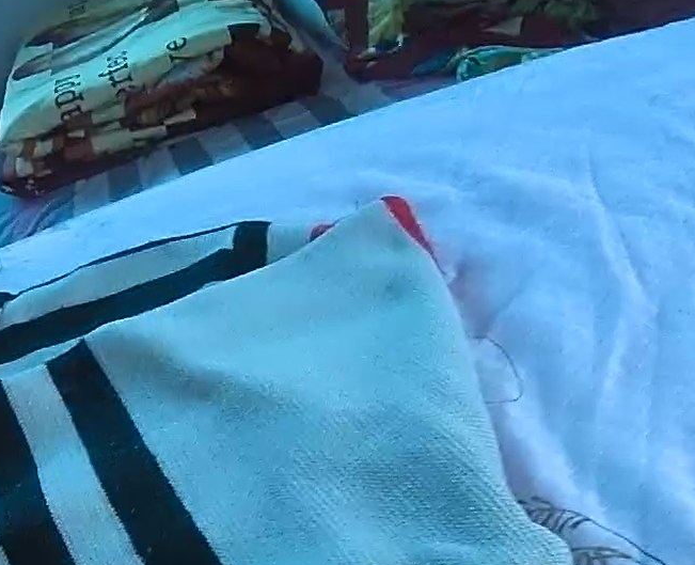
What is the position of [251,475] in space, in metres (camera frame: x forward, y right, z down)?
(0.226, -0.028, 0.056)

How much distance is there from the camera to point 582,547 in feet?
0.63

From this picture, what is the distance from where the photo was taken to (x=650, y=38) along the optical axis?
46.3 cm

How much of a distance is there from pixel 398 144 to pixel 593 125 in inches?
3.89

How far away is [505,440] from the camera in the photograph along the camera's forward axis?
0.23 m

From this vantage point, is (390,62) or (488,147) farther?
(390,62)

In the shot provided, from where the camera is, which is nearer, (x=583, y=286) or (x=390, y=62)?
(x=583, y=286)

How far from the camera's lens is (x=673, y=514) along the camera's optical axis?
19.4 centimetres

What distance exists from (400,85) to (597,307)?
90.0cm

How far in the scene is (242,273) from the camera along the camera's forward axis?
31.3 cm

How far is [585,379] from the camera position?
239 mm

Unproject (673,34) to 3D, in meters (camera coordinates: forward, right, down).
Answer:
(0.464, 0.212, -0.161)

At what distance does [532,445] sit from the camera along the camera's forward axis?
0.22 meters

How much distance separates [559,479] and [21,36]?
5.361ft

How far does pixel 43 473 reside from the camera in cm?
24.3

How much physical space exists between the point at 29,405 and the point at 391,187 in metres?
0.18

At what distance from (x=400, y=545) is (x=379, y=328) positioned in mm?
91

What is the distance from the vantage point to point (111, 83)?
3.554ft

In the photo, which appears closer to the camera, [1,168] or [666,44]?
[666,44]

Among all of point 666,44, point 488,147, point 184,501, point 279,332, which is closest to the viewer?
point 184,501

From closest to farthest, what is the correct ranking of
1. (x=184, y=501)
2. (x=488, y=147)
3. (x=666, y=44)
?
(x=184, y=501), (x=488, y=147), (x=666, y=44)

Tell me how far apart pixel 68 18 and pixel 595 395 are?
148.1cm

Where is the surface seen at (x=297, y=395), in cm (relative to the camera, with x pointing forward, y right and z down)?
(24.9, -1.6, 3.5)
